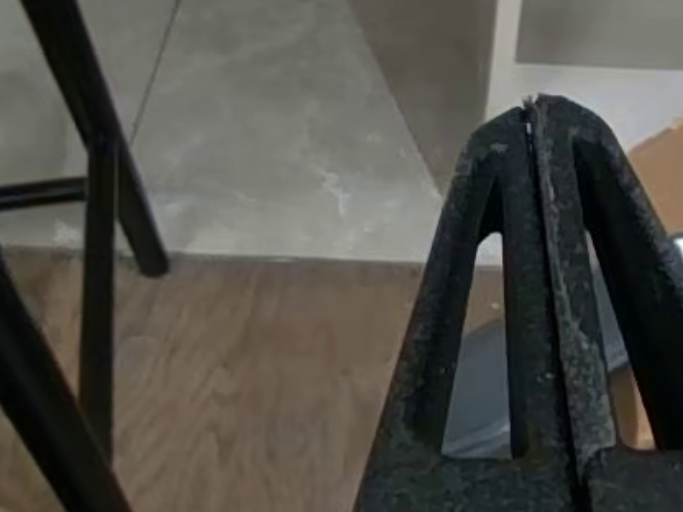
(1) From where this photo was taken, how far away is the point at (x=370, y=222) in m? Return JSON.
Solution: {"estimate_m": 1.005}
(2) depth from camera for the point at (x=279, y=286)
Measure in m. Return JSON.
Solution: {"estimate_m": 0.955}
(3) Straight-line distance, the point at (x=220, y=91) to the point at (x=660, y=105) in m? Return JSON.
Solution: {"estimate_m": 0.464}
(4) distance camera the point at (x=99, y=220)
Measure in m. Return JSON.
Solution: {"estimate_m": 0.771}
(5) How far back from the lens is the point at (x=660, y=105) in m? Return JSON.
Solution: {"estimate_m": 0.935}
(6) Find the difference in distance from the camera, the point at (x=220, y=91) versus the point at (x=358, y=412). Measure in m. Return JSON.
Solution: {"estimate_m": 0.268}
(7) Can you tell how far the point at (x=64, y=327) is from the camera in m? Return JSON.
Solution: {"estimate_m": 0.933}
